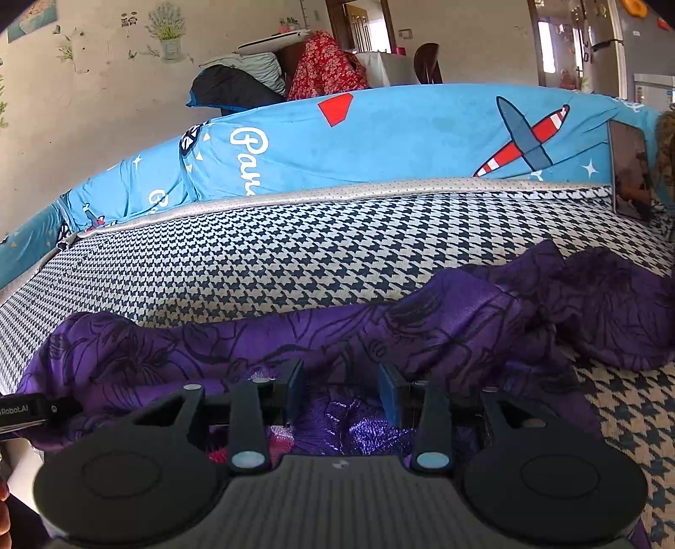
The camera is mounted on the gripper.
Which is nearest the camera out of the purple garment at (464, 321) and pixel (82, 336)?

The purple garment at (464, 321) is closer.

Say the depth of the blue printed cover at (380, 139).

That's 45.1 centimeters.

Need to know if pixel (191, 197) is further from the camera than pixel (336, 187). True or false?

True

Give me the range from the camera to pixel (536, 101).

34.4 centimeters, roughly.

